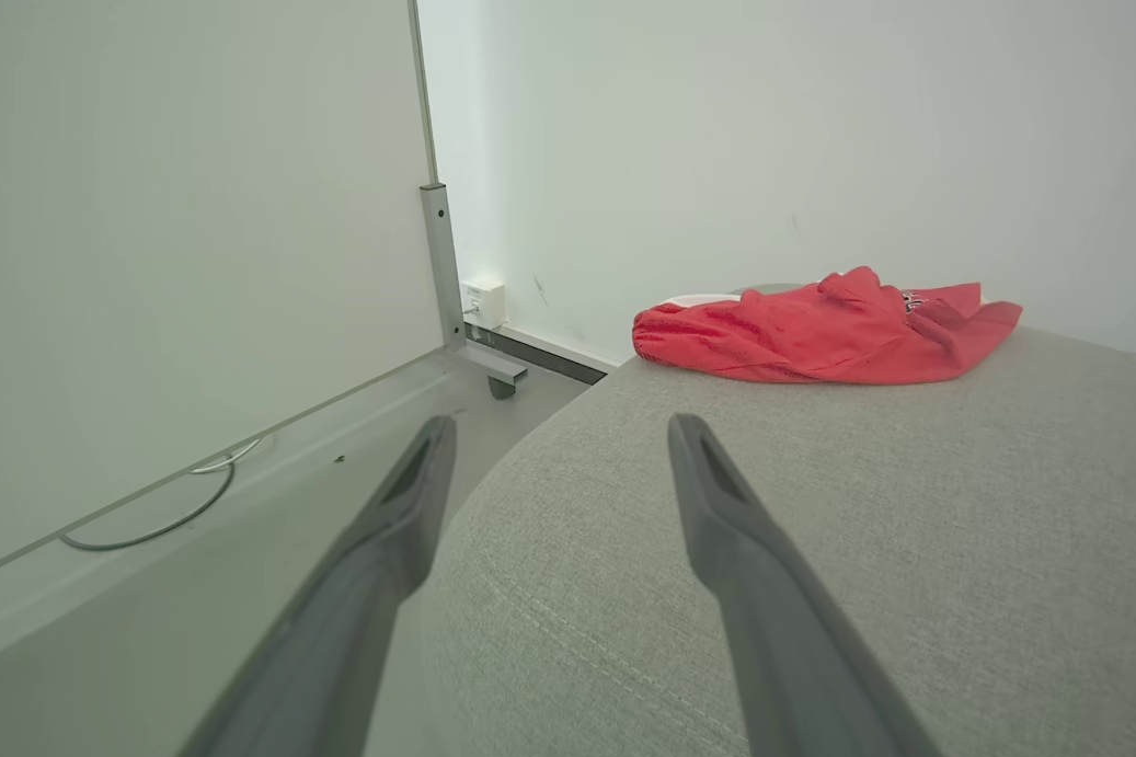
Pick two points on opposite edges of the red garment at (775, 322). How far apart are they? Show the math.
Actual size: about 30.1 cm
Edges: (634, 320), (1012, 328)
Size in pixels = sqrt((1012 - 634)^2 + (328 - 320)^2) = 378 px
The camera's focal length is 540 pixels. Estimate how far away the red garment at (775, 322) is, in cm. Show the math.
Depth = focal length * actual size / size in pixels = 540 * 30.1 / 378 = 43.0 cm
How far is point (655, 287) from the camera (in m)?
0.868
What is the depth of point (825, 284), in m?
0.440
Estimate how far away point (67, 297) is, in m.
0.604
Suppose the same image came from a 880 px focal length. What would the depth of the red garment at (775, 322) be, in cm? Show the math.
Depth = focal length * actual size / size in pixels = 880 * 30.1 / 378 = 70.1 cm
